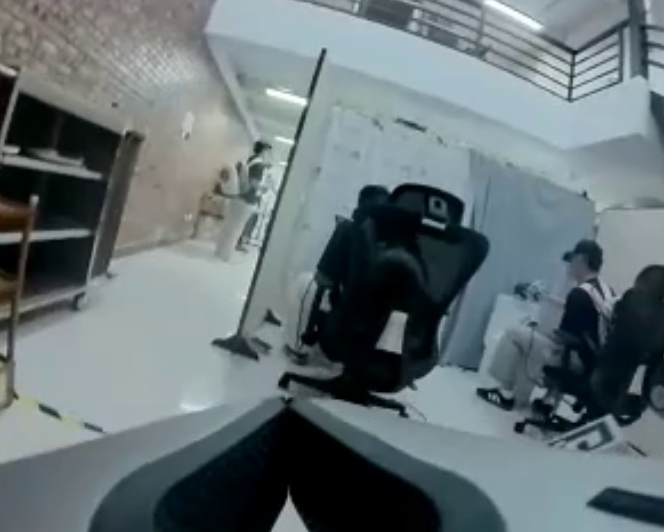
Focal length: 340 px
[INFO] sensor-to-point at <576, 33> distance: 2.98 m
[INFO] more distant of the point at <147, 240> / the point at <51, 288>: the point at <147, 240>
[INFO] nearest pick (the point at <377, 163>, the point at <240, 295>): the point at <377, 163>
